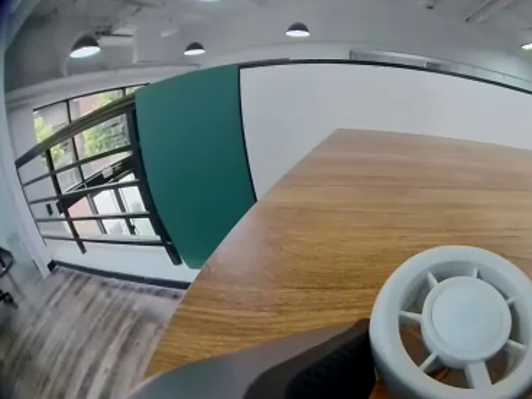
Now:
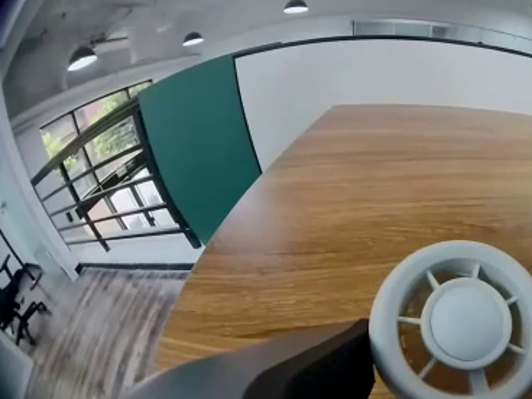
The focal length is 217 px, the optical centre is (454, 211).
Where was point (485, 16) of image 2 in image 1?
[475, 55]
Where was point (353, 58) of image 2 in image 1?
[359, 83]
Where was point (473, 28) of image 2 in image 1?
[465, 65]
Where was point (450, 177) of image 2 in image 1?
[474, 206]
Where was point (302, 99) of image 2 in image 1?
[303, 119]
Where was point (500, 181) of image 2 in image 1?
[523, 212]
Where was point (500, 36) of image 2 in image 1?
[491, 74]
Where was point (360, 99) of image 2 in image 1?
[363, 124]
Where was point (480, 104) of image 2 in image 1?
[481, 137]
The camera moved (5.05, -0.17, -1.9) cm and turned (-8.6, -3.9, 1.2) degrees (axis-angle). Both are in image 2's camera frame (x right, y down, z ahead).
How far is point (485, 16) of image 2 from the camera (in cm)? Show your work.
In image 1: (475, 55)
Lens distortion: too large to triangulate
Estimated depth ≈ 447.8 cm
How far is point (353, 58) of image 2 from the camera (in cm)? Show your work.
In image 1: (359, 83)
Lens distortion: too large to triangulate
Estimated depth ≈ 57.4 cm
